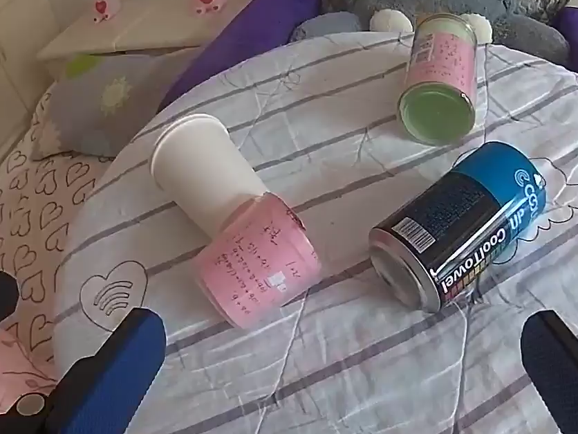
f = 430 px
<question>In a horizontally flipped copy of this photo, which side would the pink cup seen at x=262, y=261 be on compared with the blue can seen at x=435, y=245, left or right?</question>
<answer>Right.</answer>
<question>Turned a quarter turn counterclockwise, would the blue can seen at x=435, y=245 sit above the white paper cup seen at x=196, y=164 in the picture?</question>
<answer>Yes.</answer>
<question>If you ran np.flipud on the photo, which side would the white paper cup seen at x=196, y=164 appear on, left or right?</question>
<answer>Left.</answer>
